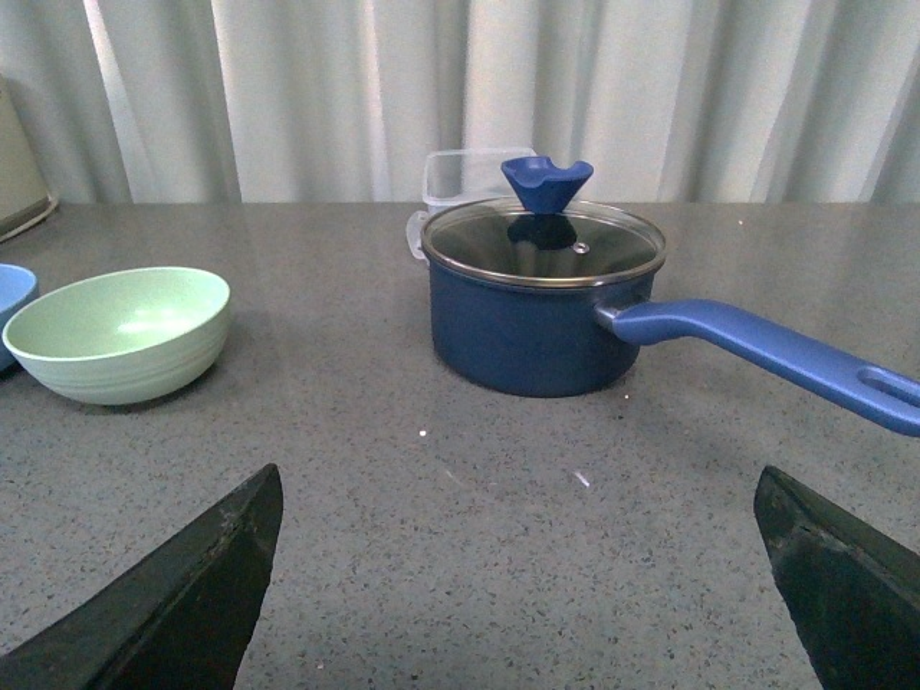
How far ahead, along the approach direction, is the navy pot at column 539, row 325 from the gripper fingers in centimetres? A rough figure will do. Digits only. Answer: 24
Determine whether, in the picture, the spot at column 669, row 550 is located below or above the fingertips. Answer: below
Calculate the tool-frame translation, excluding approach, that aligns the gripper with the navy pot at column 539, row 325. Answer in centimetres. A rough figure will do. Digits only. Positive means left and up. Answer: [-4, -9]
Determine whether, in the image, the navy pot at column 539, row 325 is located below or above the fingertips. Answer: above
